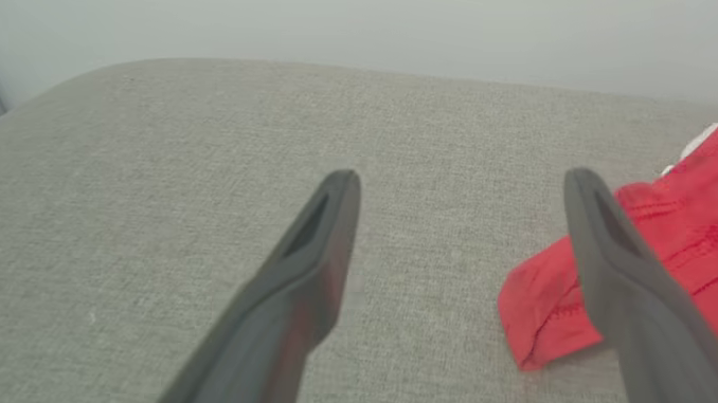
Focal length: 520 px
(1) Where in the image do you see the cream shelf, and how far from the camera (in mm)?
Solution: I'd need a view that shows the cream shelf, and this one doesn't.
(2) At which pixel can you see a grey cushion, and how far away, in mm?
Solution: column 70, row 207, 301 mm
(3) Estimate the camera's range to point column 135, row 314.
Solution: It's roughly 237 mm from the lens.
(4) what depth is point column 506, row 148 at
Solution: 306 mm, roughly.
